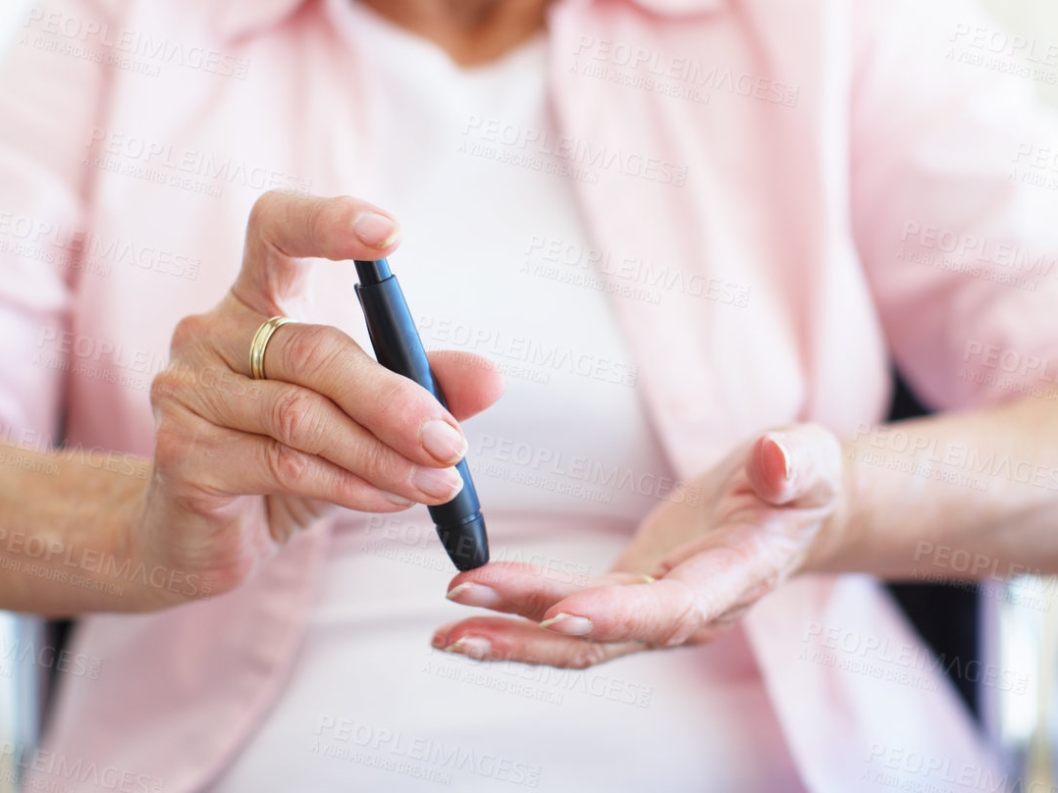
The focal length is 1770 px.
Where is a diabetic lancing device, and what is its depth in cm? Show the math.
Location: (420, 371)
Endpoints: (371, 261), (477, 565)
Apparent span = √((477 - 371)² + (565 - 261)²) = 322 px
Actual span ≈ 10.0 cm
Distance from the camera = focal length · actual span / apparent span = 1770 · 10.0 / 322 = 55.0 cm
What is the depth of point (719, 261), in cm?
74.8
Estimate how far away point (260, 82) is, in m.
0.779
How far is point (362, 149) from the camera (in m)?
0.761
